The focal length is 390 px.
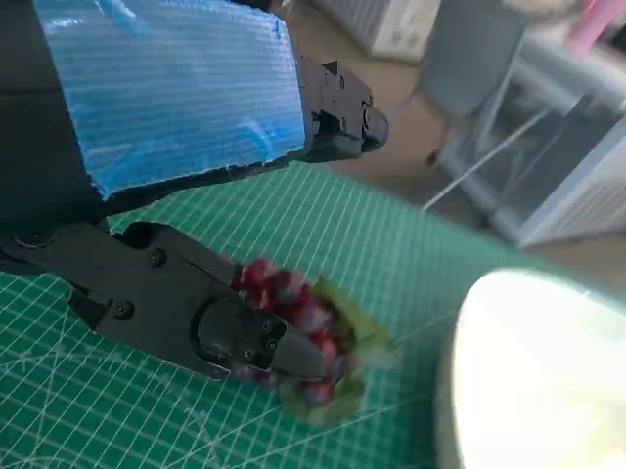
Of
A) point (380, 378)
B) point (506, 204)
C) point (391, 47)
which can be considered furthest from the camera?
point (391, 47)

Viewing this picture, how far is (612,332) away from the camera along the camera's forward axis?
0.300 m

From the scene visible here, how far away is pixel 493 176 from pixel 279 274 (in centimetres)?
190.3

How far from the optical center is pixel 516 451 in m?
0.260

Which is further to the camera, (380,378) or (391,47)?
(391,47)

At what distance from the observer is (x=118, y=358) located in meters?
0.231

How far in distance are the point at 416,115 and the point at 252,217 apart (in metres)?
2.342

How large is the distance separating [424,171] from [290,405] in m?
1.889

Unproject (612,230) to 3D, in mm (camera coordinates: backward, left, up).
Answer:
(-2165, -1718, 39)

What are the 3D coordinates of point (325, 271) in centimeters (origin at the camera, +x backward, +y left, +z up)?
(-32.8, -1.2, -2.9)

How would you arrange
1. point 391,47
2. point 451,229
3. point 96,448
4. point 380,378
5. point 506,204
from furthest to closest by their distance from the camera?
point 391,47 → point 506,204 → point 451,229 → point 380,378 → point 96,448

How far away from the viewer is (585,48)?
129.3 cm

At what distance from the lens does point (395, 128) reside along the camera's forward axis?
87.96 inches

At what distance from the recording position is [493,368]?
301 millimetres

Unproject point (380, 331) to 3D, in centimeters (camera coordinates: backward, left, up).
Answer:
(-23.6, -4.3, -5.8)

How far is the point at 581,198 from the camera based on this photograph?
169.1cm

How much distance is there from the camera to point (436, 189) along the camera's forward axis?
6.196 feet

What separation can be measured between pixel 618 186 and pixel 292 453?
2.084 metres

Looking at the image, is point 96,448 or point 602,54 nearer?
point 96,448

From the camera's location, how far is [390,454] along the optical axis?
237 millimetres

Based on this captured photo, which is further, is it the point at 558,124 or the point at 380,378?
the point at 558,124

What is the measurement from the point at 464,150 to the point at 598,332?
5.926 feet
